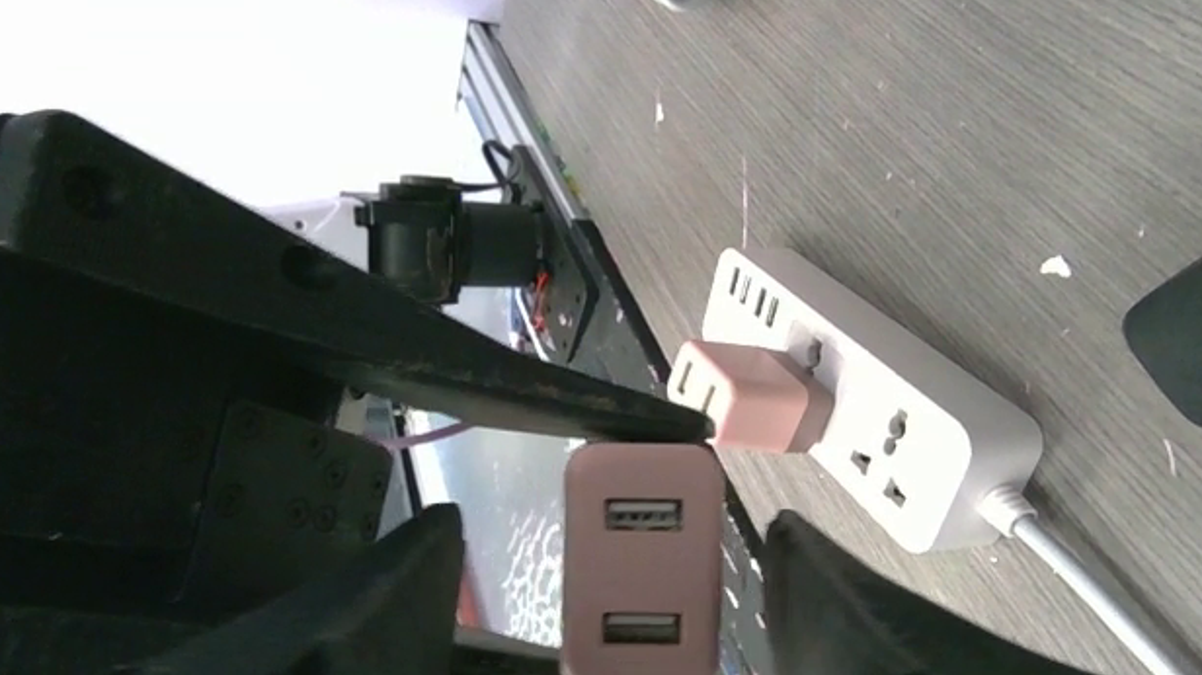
Measured in real life, the narrower of the pink charger and the brown two-port USB charger plug is the brown two-port USB charger plug.
Judged by distance to the camera, the pink charger versus the brown two-port USB charger plug is farther.
Vertical direction in the photo, the pink charger to the brown two-port USB charger plug: down.
